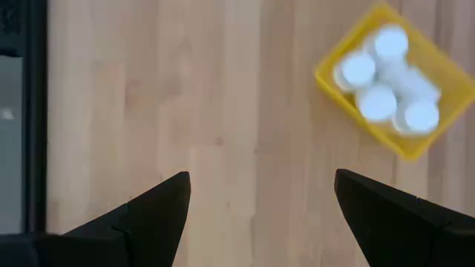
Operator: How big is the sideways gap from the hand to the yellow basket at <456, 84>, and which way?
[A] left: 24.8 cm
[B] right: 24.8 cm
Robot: B
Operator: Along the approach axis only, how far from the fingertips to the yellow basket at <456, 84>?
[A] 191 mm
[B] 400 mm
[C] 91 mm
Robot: A
